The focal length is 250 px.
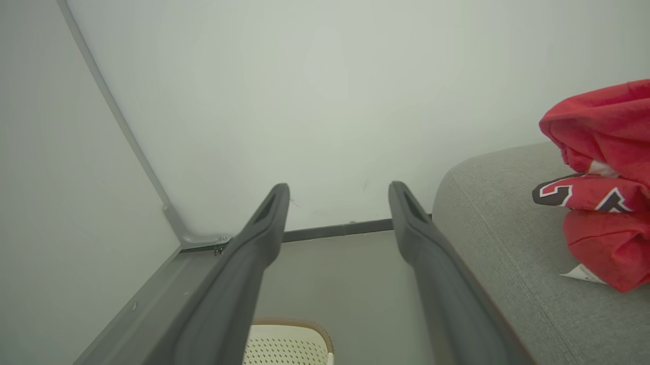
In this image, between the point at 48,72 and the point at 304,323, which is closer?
the point at 304,323

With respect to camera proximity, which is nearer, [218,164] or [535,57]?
[535,57]

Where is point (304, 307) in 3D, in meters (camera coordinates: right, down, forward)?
(-0.061, 0.317, 0.748)

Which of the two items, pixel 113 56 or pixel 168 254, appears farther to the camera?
pixel 168 254

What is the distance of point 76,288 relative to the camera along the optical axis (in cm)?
67.5

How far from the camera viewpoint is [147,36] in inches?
29.02

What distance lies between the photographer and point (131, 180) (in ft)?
2.955

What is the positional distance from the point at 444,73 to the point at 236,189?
2.551 feet

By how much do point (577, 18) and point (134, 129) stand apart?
133.9cm

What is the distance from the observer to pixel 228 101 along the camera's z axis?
79.9cm

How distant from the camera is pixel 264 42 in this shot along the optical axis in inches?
27.56

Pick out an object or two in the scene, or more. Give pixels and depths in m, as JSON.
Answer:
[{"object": "clothing", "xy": [604, 188], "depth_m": 0.200}, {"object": "seat", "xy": [507, 244], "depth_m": 0.313}]

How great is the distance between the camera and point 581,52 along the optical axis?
0.588m

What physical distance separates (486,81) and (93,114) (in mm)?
1205

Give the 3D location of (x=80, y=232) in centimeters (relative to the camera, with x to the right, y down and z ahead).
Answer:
(-71.1, 9.2, 71.1)

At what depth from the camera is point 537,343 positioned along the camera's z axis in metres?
0.230

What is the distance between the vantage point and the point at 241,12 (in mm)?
670

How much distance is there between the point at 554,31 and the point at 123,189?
1.337 meters
